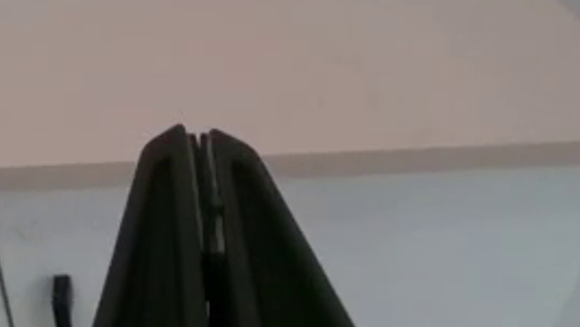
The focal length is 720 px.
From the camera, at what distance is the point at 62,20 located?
503 millimetres

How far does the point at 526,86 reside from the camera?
1.650 ft

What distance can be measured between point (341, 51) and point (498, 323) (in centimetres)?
25.0

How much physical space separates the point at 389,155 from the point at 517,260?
0.15 metres

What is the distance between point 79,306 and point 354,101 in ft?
0.81

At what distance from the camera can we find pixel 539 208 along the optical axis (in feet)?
1.66

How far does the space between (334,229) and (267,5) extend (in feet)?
0.58

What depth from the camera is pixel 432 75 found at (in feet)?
1.65

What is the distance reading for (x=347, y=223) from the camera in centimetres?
49.1

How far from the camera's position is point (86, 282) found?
1.630 feet

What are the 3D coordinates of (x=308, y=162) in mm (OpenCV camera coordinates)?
(9, 0, 443)

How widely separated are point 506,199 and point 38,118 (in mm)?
309

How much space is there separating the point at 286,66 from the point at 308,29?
0.05 meters

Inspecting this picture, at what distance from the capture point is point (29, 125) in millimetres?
422

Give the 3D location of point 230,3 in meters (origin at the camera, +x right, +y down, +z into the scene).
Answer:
(-0.047, -0.121, 0.541)

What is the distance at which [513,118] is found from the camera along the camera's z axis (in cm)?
48.0

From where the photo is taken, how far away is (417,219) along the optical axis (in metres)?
0.50

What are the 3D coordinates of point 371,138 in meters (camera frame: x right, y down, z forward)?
(0.048, -0.015, 0.454)
